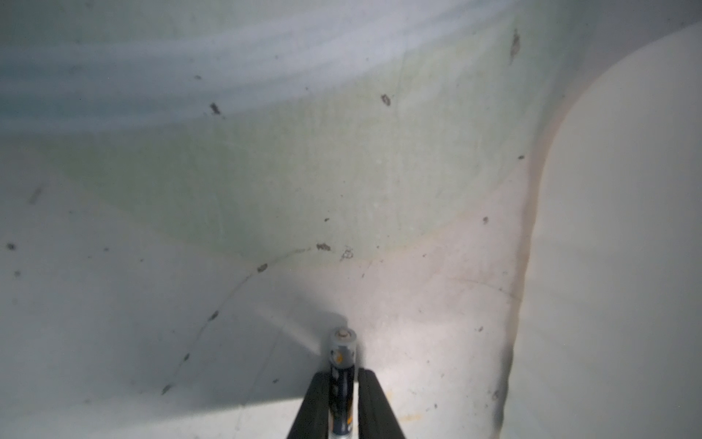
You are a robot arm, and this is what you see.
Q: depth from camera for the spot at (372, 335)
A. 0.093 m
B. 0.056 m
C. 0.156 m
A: A
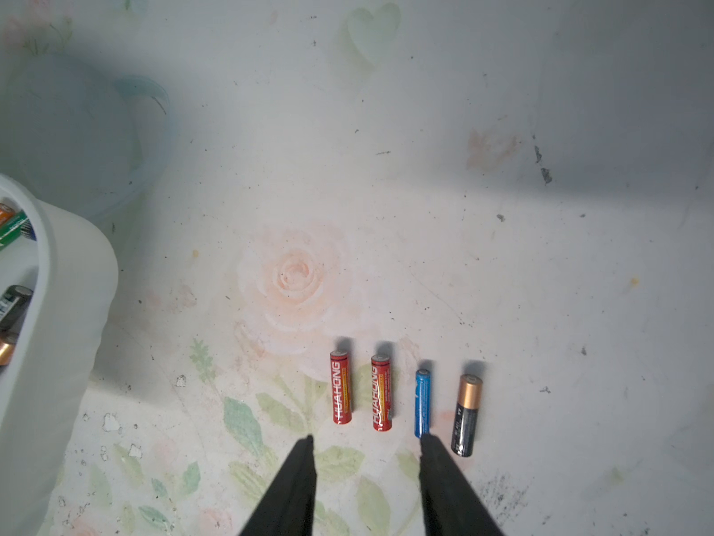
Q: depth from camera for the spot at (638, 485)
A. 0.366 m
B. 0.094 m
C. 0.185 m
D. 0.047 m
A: C
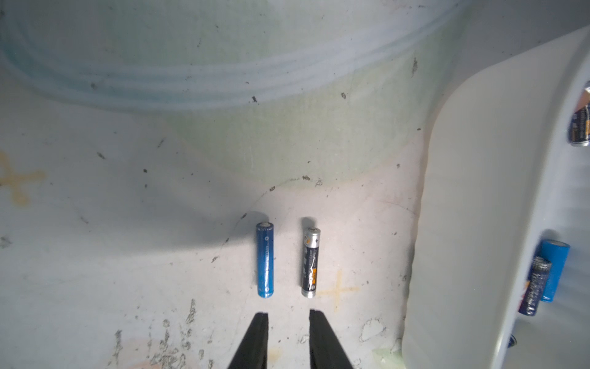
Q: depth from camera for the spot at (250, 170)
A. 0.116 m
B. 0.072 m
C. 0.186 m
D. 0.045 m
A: A
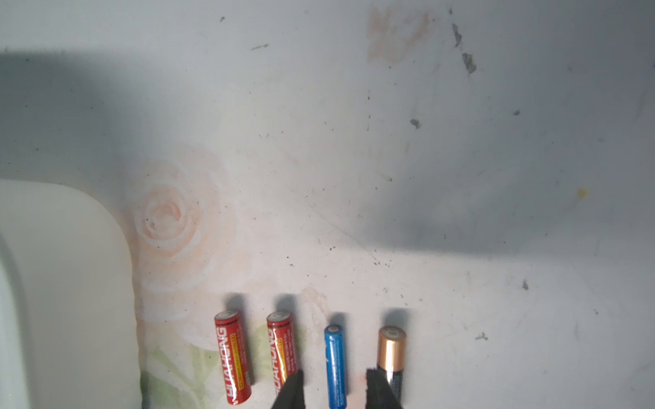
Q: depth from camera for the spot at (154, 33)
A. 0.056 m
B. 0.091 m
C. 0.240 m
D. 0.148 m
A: D
